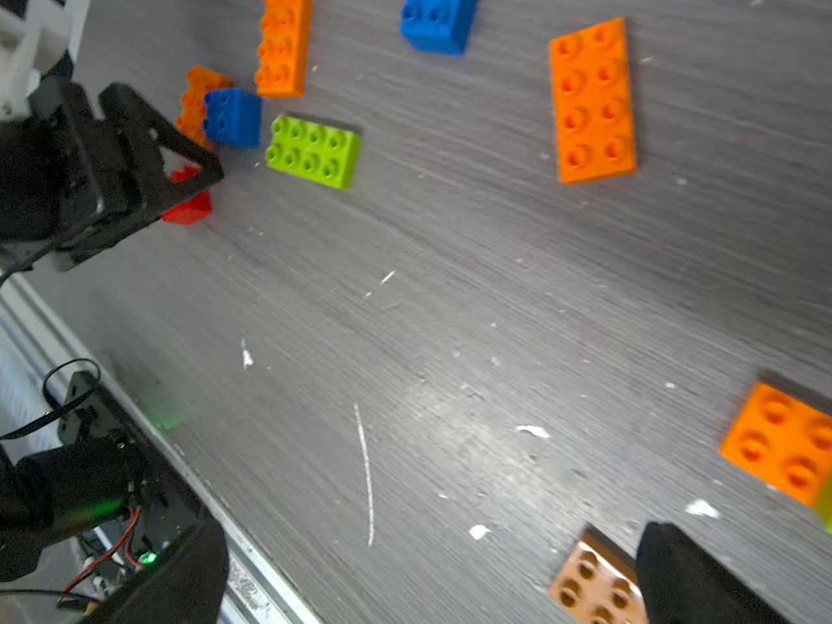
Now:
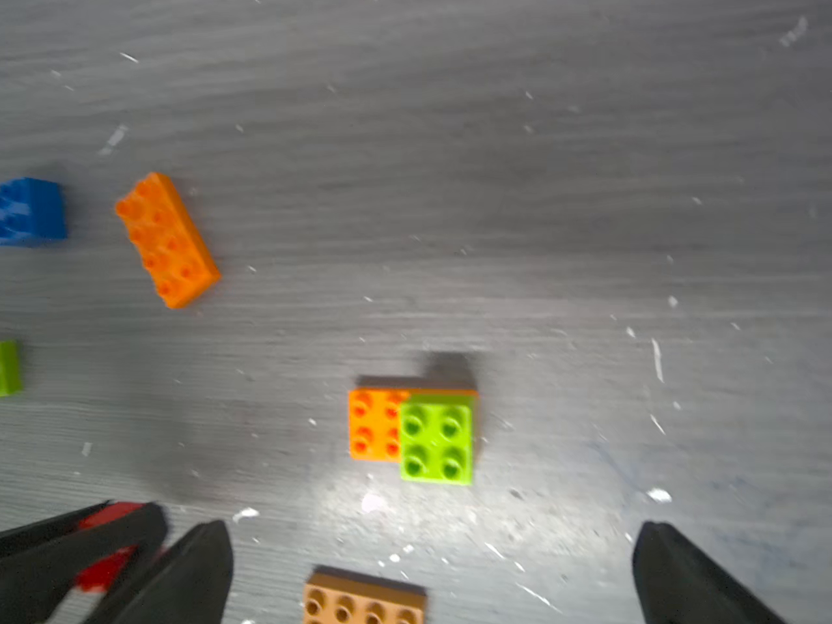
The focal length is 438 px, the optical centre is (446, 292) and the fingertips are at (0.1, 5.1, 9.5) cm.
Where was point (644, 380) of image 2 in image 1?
out of view
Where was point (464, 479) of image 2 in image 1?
out of view
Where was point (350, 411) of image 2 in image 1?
[746, 406]
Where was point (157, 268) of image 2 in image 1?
[573, 131]
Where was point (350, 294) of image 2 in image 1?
[812, 271]
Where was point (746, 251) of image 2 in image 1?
out of view
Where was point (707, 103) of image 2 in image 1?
out of view
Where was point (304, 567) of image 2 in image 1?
[576, 519]
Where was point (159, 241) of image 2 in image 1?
[590, 102]
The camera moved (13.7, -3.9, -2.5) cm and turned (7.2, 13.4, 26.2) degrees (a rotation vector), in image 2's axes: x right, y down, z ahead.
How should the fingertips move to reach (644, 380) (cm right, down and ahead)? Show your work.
In image 1: out of view, so can't triangulate
Depth ≈ 19.3 cm
Right of the camera ≈ 8.7 cm
Down from the camera ≈ 3.6 cm
From the fingertips = (right, down, depth) - fingertips = (8.7, 3.6, 19.3) - (0.1, 5.1, 9.5) = (8.6, -1.5, 9.8) cm
Between the fingers? no
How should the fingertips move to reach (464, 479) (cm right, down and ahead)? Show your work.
In image 1: out of view, so can't triangulate
Depth ≈ 18.4 cm
Right of the camera ≈ 0.8 cm
Down from the camera ≈ 7.3 cm
From the fingertips = (right, down, depth) - fingertips = (0.8, 7.3, 18.4) - (0.1, 5.1, 9.5) = (0.7, 2.2, 8.9) cm
Between the fingers? no
